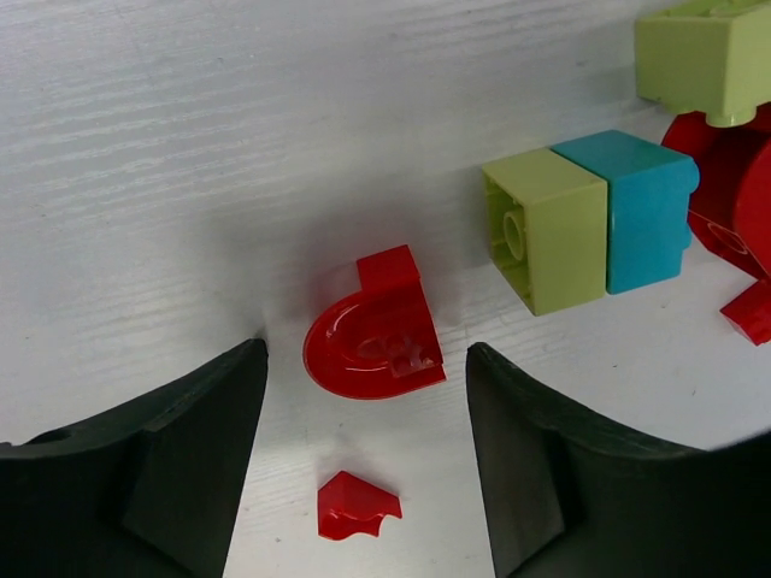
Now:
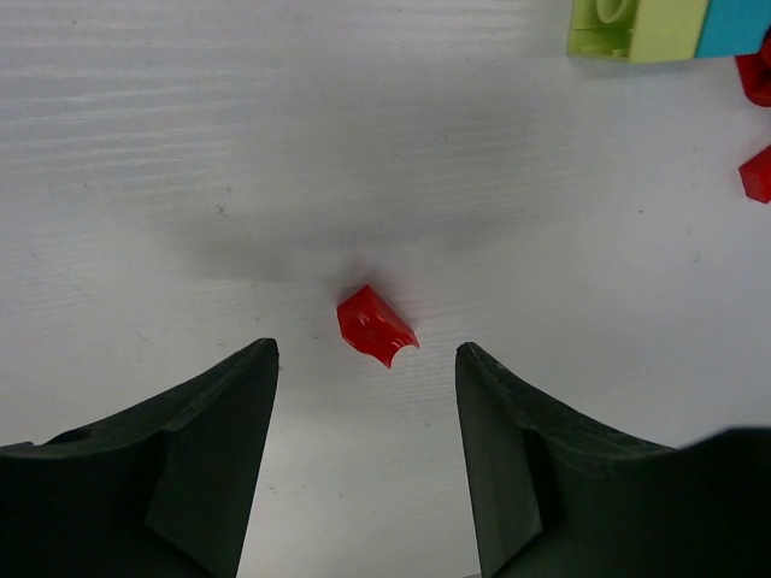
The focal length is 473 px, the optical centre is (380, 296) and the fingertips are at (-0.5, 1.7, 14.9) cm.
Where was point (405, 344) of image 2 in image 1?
[387, 515]
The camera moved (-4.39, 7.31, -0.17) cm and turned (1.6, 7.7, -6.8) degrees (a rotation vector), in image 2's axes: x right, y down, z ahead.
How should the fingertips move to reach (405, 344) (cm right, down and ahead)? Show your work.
Match in image 1: (387, 515)
Lens distortion: small
Corrected for the turn = (387, 515) rotated by (-1.6, -7.7, 6.8) degrees = (295, 529)
Disparity in y = 529 − 344 = 185 px
Pixels from centre = 529 − 296 = 233 px
Depth = (focal length × move down − pixels from centre × move ahead) / disparity = (473 × 7.31 − 233 × (-0.17)) / 185 = (3457.63 − (-39.61)) / 185 = 3497.24 / 185 = 18.9 cm
Right of the camera = (x − centre x) × depth / focal length = (405 − 380) × 18.9 / 473 = 1.0 cm
Down from the camera = (y − centre y) × depth / focal length = (344 − 296) × 18.9 / 473 = 1.9 cm
From the fingertips = (right, down, depth) − fingertips = (1.0, 1.9, 18.9) − (-0.5, 1.7, 14.9) = (1.5, 0.2, 4.0) cm
If I closed now, would that point be between the fingertips? no
